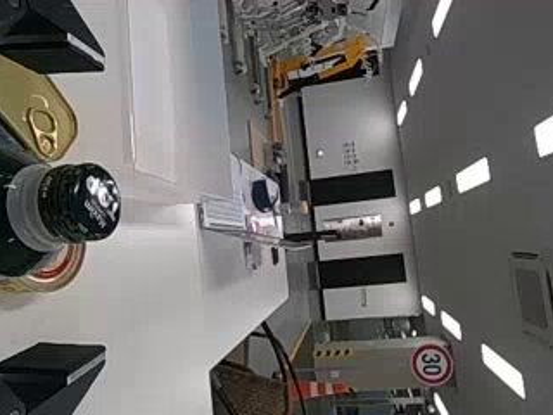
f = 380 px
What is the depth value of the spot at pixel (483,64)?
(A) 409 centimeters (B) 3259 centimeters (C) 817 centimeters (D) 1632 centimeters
A
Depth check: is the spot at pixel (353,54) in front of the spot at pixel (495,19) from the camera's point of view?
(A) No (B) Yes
A
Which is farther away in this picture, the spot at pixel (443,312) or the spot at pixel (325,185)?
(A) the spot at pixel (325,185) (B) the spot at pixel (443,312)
A
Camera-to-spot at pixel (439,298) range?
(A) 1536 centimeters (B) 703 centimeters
B
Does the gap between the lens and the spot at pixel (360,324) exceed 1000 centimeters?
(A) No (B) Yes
A
